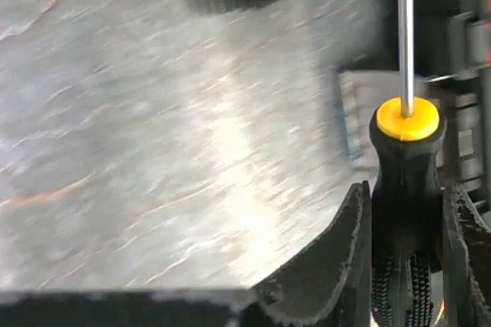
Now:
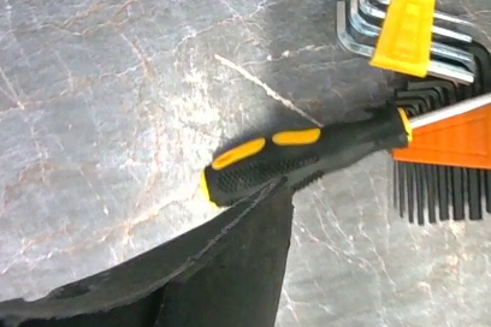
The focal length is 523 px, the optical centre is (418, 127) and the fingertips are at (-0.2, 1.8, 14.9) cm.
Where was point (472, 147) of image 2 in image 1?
out of view
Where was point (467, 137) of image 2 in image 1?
out of view
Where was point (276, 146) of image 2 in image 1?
out of view
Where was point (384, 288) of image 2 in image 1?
[190, 84]
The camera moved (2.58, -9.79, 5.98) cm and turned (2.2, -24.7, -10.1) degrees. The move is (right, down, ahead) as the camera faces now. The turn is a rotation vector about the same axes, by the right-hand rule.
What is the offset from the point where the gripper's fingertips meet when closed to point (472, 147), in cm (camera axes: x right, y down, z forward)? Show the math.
In image 1: out of view, so can't triangulate
Depth ≈ 22.7 cm
Right of the camera = (x - centre x) · depth / focal length = (472 - 418) · 22.7 / 523 = 2.3 cm
Down from the camera = (y - centre y) · depth / focal length = (147 - 127) · 22.7 / 523 = 0.9 cm
Offset = (right, down, depth) - fingertips = (2.3, 0.9, 22.7) - (-0.2, 1.8, 14.9) = (2.5, -0.9, 7.8) cm
Would the fingertips close on that exact spot? no
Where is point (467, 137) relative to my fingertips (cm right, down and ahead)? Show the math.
In image 1: out of view, so can't triangulate
Depth ≈ 22.6 cm
Right of the camera = (x - centre x) · depth / focal length = (467 - 418) · 22.6 / 523 = 2.1 cm
Down from the camera = (y - centre y) · depth / focal length = (137 - 127) · 22.6 / 523 = 0.4 cm
Offset = (right, down, depth) - fingertips = (2.1, 0.4, 22.6) - (-0.2, 1.8, 14.9) = (2.3, -1.4, 7.7) cm
Would the fingertips close on that exact spot? no
